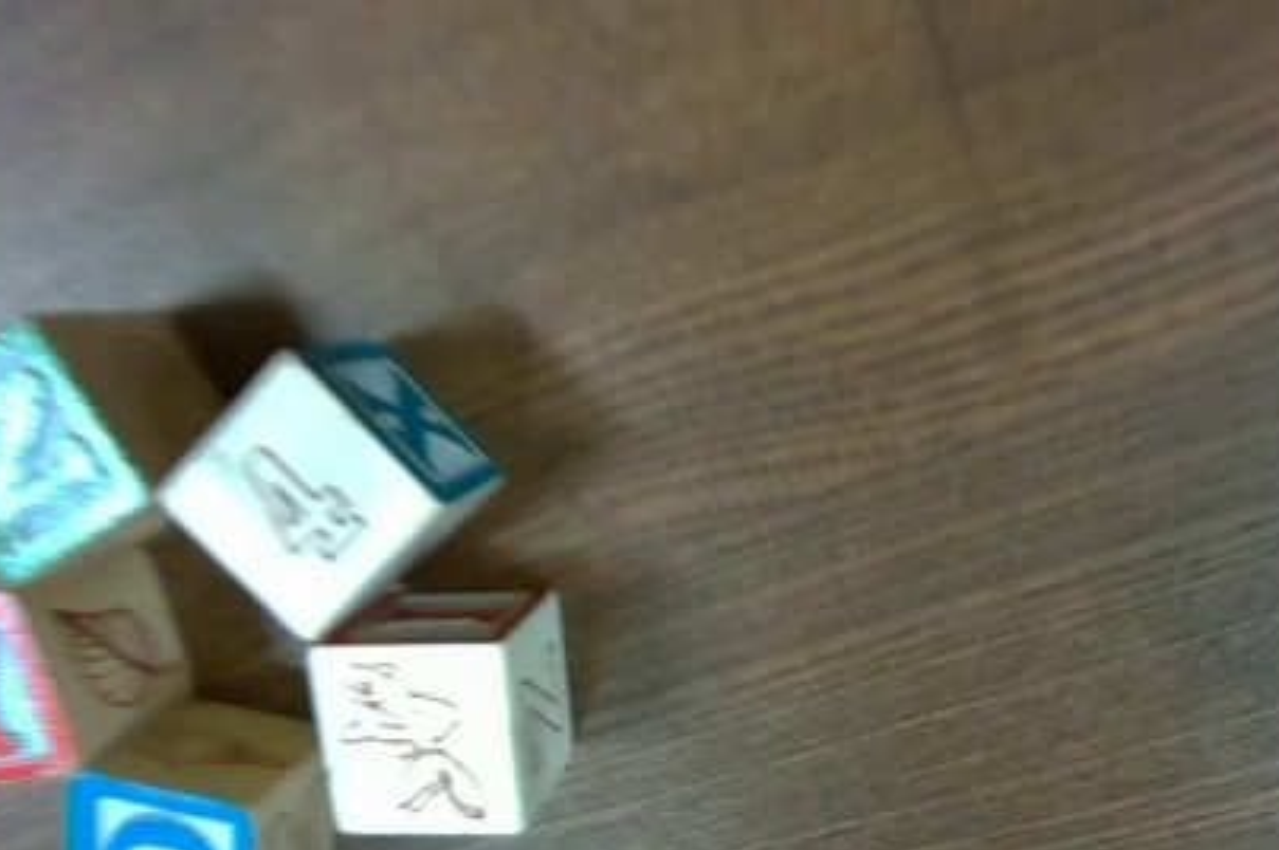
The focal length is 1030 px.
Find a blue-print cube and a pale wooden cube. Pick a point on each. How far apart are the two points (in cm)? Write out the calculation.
Blue-print cube: at (201, 810), depth ≈ 15.8 cm
Pale wooden cube: at (439, 680), depth ≈ 14.9 cm
Offset in the image plane ≈ 4.5 cm
Depth offset = 15.8 - 14.9 = 0.9 cm
Straight-line distance = √(offset in the image plane² + depth offset²) = √(4.5² + 0.9²) = 4.6 cm
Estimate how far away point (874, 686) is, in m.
0.175
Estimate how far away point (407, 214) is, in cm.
16.1
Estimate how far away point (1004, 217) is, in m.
0.154
